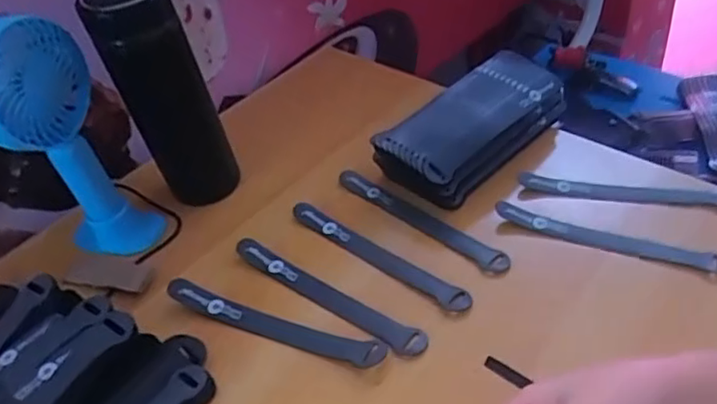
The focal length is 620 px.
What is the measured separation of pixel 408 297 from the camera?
20.37 inches

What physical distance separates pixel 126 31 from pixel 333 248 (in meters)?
0.260

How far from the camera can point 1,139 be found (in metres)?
0.532

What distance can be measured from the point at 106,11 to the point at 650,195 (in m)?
0.531

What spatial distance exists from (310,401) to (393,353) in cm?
7.1

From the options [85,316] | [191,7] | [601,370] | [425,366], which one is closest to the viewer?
[601,370]

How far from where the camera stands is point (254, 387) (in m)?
0.483

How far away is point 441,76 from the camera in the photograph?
55.28 inches

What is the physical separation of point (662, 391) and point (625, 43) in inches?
54.15

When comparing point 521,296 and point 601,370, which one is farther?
point 521,296

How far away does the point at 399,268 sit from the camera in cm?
54.4

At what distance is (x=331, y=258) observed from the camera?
22.45 inches

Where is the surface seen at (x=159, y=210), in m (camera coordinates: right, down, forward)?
(-0.205, 0.009, 0.676)

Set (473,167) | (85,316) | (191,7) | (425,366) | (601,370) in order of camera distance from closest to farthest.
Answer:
(601,370)
(425,366)
(85,316)
(473,167)
(191,7)

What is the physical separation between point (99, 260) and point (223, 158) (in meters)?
0.151

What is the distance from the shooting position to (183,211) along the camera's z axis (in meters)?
0.669

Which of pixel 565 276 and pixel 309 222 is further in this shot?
pixel 309 222

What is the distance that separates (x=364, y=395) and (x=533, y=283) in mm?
182

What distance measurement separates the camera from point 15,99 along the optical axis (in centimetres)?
53.4

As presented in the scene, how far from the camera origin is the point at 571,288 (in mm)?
530

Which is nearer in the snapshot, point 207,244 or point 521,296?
point 521,296

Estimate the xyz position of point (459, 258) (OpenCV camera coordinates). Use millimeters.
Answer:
(91, 50, 544)

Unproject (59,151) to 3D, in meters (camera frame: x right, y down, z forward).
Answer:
(-0.260, -0.045, 0.583)
